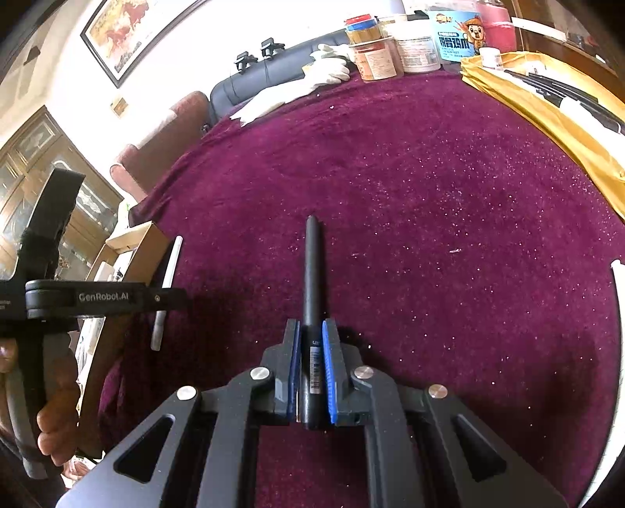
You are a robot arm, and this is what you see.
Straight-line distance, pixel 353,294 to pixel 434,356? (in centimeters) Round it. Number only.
6
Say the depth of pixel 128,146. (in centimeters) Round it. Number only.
96
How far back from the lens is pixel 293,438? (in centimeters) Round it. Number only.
10
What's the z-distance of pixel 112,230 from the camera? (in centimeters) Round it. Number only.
231
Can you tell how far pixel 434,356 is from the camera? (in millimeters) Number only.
99
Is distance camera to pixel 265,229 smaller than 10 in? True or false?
true
